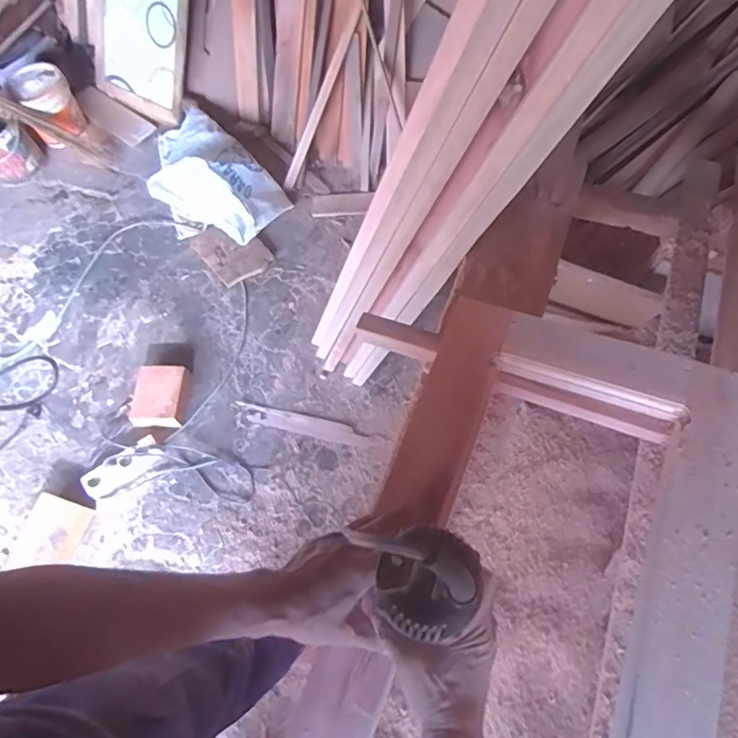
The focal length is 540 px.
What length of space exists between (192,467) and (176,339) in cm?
40.2

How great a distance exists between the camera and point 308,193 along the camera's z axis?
5.849 feet

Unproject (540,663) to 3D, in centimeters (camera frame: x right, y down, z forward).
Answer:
(32.4, 55.6, 102.6)

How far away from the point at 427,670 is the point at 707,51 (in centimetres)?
160.5

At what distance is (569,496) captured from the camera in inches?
44.93

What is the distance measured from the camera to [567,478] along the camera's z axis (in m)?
1.16

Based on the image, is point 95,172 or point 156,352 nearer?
point 156,352

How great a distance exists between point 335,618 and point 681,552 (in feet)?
1.14

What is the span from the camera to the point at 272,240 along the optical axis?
1.72 metres

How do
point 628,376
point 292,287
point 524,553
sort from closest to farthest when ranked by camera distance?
point 628,376 → point 524,553 → point 292,287

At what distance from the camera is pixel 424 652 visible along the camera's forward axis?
1.449ft

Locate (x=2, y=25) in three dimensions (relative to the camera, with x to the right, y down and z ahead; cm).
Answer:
(-127.5, -119.5, 188.6)

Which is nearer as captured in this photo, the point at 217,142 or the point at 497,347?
the point at 497,347

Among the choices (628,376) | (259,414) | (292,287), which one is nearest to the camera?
(628,376)

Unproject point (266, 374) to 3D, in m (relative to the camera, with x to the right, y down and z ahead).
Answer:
(-0.288, 0.015, 1.524)

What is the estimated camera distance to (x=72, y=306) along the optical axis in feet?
5.42

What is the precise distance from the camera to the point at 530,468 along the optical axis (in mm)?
1217

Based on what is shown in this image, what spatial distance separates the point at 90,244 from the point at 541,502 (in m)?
1.57

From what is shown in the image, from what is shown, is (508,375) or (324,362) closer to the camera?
(508,375)

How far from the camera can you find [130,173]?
6.207 ft

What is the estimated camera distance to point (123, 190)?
6.118 feet

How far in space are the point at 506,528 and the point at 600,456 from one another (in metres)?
0.25

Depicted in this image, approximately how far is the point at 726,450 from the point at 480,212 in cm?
41.9
